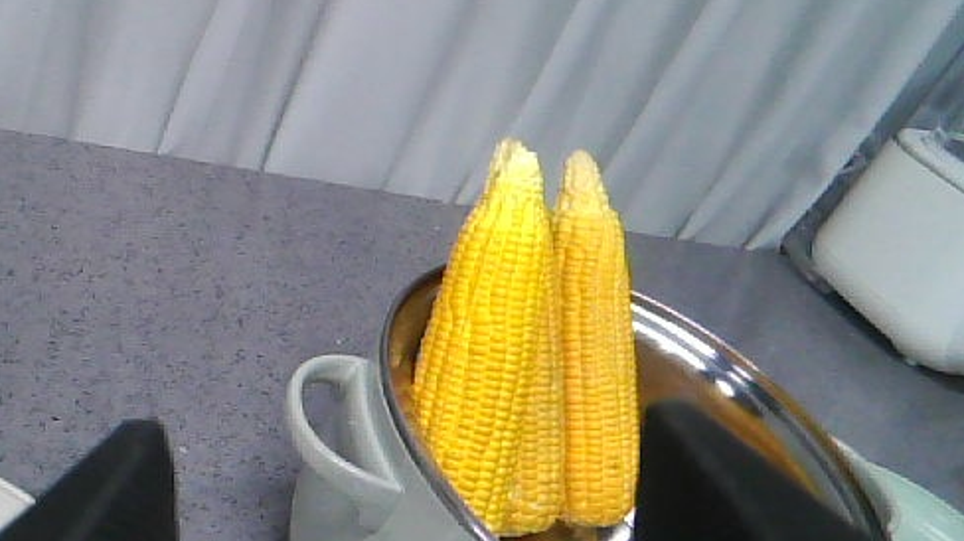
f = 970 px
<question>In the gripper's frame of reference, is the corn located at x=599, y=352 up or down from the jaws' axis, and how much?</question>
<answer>The TCP, moving up or down in the gripper's frame to center on the corn located at x=599, y=352, needs to go 15.4 cm down.</answer>
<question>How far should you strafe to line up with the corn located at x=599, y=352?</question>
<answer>To be in line with the corn located at x=599, y=352, the fingertips should slide 9.8 cm right.</answer>
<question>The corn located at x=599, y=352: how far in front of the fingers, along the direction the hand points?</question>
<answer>For the fingertips to be even with the corn located at x=599, y=352, the arm must advance 31.2 cm.</answer>
